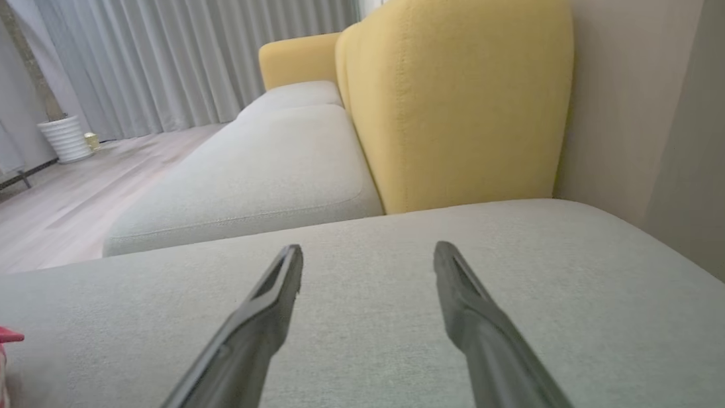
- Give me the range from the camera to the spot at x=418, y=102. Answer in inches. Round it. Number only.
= 20
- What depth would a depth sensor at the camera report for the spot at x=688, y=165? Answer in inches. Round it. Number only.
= 16
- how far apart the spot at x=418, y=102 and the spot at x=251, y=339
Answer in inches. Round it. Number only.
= 19
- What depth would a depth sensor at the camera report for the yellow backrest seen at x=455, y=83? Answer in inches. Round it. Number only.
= 20
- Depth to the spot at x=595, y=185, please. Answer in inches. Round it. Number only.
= 21
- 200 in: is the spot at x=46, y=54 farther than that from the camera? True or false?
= False.
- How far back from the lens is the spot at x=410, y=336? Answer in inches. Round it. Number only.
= 10
